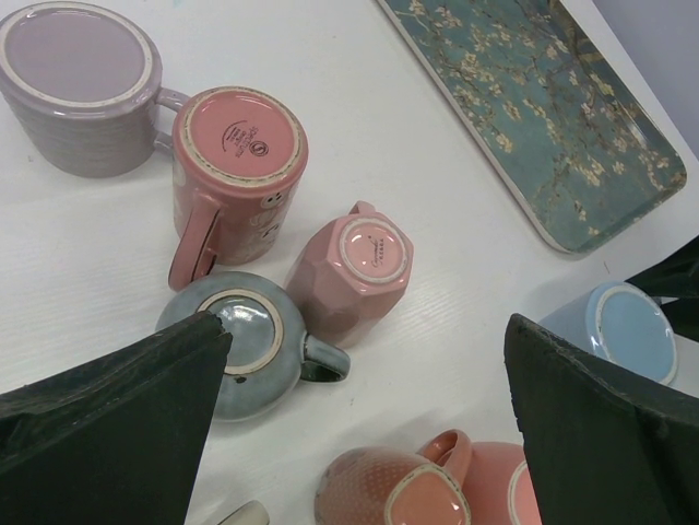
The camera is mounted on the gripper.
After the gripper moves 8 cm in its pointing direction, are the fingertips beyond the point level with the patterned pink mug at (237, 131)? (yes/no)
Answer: no
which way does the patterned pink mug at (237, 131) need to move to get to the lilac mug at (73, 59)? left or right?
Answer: left
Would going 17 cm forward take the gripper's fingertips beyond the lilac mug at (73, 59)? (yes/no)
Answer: no
